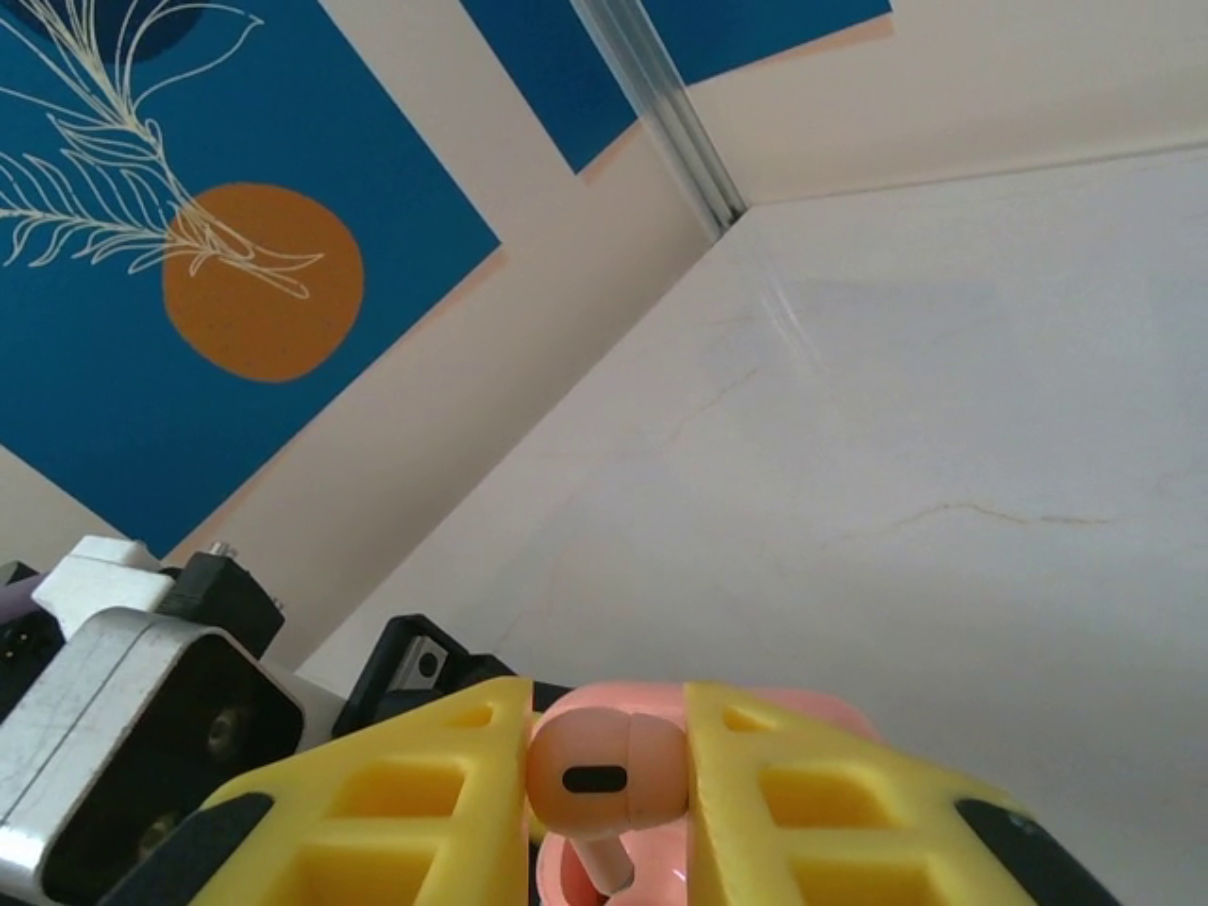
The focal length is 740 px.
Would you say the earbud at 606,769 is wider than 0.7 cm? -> Yes
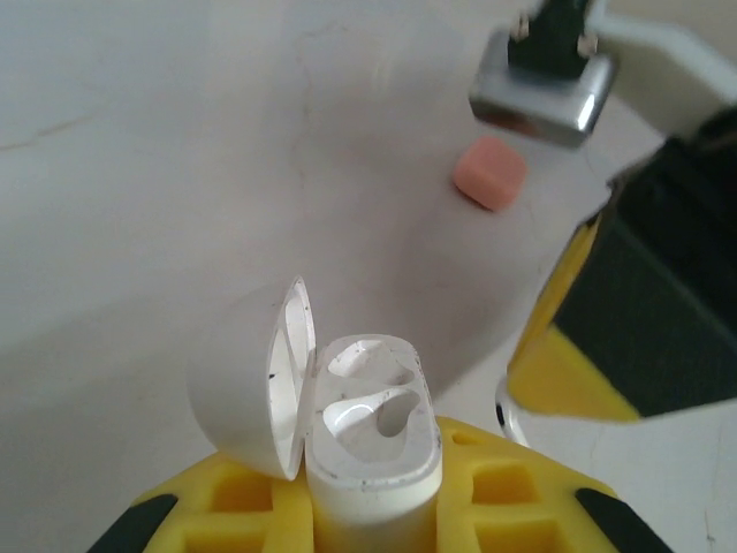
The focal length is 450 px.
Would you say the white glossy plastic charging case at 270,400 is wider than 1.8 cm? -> Yes
